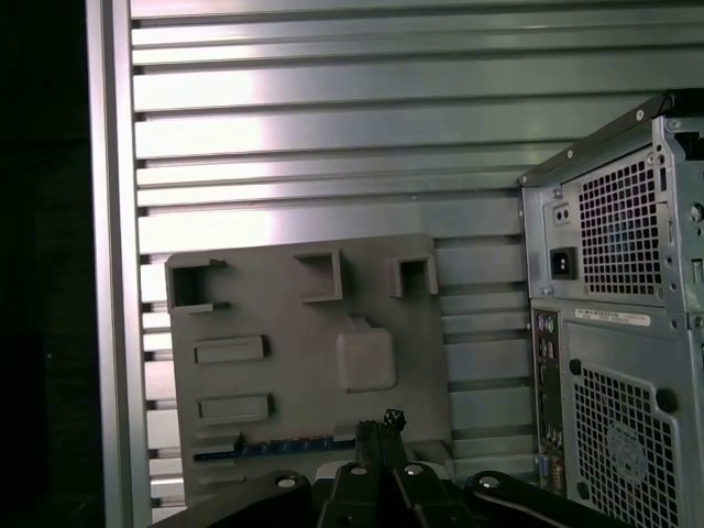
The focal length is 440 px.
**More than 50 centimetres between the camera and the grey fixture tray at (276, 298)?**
no

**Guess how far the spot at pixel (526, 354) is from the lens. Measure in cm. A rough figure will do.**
36 centimetres

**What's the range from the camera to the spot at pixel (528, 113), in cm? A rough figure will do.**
37 centimetres

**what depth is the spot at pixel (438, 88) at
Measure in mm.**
367 millimetres

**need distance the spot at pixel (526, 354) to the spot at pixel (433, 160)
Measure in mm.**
180 millimetres

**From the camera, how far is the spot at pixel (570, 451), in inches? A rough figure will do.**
12 inches

